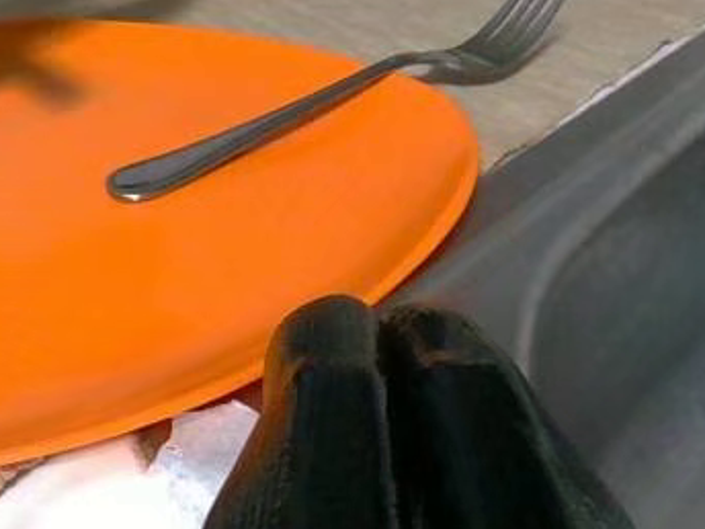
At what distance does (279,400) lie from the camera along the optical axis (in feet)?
0.249

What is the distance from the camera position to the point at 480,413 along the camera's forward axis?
7.2 centimetres

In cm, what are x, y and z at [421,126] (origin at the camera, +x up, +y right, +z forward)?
(4.4, 2.1, 26.1)

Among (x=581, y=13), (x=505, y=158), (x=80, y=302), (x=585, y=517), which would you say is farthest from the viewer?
(x=581, y=13)

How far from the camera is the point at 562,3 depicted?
36.6 centimetres

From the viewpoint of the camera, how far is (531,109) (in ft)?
0.975

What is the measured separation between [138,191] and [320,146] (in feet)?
0.196

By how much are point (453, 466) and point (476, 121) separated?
0.232 m

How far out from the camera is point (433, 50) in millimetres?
315

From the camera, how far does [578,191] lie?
0.260m

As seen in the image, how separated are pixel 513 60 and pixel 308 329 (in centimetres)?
25.9

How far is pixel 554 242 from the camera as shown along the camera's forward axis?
0.791 ft

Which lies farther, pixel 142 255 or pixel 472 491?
pixel 142 255

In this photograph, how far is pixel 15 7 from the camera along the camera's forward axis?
40.0 cm

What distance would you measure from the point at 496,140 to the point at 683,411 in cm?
17.9

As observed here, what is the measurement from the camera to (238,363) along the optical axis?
7.23 inches

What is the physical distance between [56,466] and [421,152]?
0.138 meters

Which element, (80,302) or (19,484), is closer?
(19,484)

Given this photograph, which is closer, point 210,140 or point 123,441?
point 123,441

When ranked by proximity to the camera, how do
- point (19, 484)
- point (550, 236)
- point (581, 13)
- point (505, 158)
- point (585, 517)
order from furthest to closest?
point (581, 13)
point (505, 158)
point (550, 236)
point (19, 484)
point (585, 517)

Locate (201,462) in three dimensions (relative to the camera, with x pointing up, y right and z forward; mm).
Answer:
(-43, -33, 177)

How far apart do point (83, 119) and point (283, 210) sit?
0.325 ft

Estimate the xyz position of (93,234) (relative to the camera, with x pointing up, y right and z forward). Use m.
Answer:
(0.009, -0.077, 0.236)
